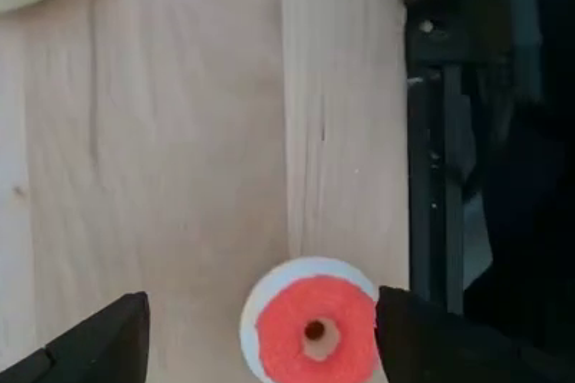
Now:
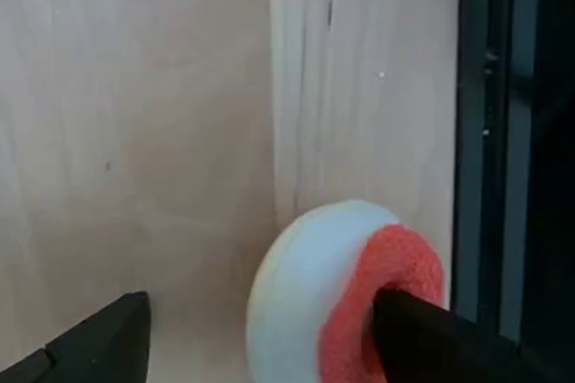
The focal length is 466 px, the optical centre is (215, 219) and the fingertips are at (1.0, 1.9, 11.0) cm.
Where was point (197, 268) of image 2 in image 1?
[234, 289]
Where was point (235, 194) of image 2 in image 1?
[261, 244]
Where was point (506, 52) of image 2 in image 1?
[443, 153]
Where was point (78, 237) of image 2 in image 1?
[165, 266]
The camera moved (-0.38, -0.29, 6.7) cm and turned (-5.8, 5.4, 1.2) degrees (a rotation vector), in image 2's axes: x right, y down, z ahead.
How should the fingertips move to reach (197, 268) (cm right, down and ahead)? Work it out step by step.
Same point in image 1: (234, 289)
Lens distortion: small
Without the rotation = (234, 289) rotated by (5.8, -5.4, -1.2) degrees = (191, 241)
Disparity in y = 241 - 268 = -27 px
Pixels from centre = 241 - 219 = 22 px
Depth = (focal length * move down - pixels from centre * move ahead) / disparity = (466 * (-0.29) - 22 * 6.7) / (-27) = (-135.14 - 147.4) / (-27) = -282.54 / (-27) = 10.5 cm
Right of the camera = (x - centre x) * depth / focal length = (197 - 215) * 10.5 / 466 = -0.4 cm
Down from the camera = (y - centre y) * depth / focal length = (268 - 219) * 10.5 / 466 = 1.1 cm
Offset = (right, down, depth) - fingertips = (-0.4, 1.1, 10.5) - (1.0, 1.9, 11.0) = (-1.4, -0.8, -0.5) cm
Would the fingertips close on that exact spot? yes
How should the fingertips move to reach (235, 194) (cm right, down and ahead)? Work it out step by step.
Same point in image 1: (261, 244)
Lens distortion: small
Without the rotation = (261, 244) rotated by (5.8, -5.4, -1.2) degrees = (217, 196)
Disparity in x = 217 - 235 = -18 px
Pixels from centre = 217 - 215 = 2 px
Depth = (focal length * move right - pixels from centre * move ahead) / disparity = (466 * (-0.38) - 2 * 6.7) / (-18) = (-177.08 - 13.4) / (-18) = -190.48 / (-18) = 10.6 cm
Right of the camera = (x - centre x) * depth / focal length = (235 - 215) * 10.6 / 466 = 0.5 cm
Down from the camera = (y - centre y) * depth / focal length = (194 - 219) * 10.6 / 466 = -0.6 cm
Offset = (right, down, depth) - fingertips = (0.5, -0.6, 10.6) - (1.0, 1.9, 11.0) = (-0.5, -2.5, -0.4) cm
Would the fingertips close on that exact spot? no
